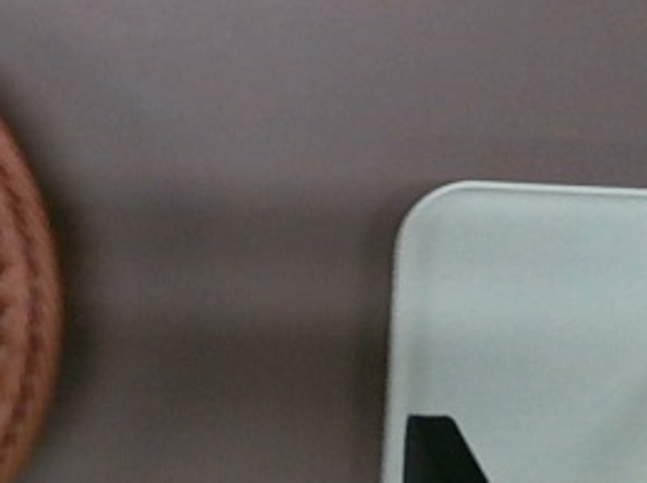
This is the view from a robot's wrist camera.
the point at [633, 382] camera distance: 49 centimetres.
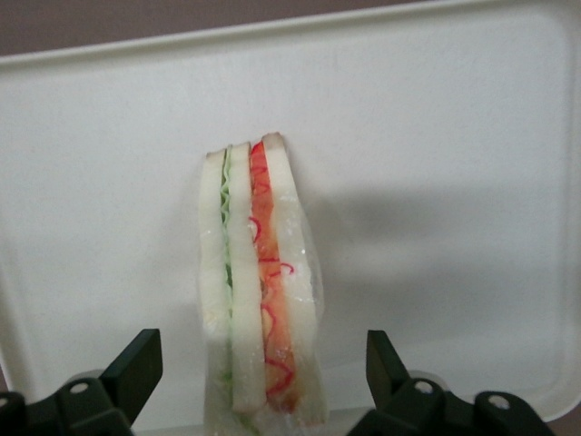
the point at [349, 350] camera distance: 23 centimetres.
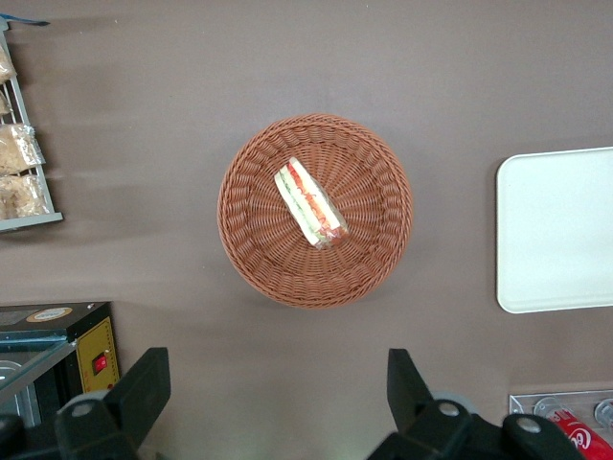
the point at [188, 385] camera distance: 67 centimetres.
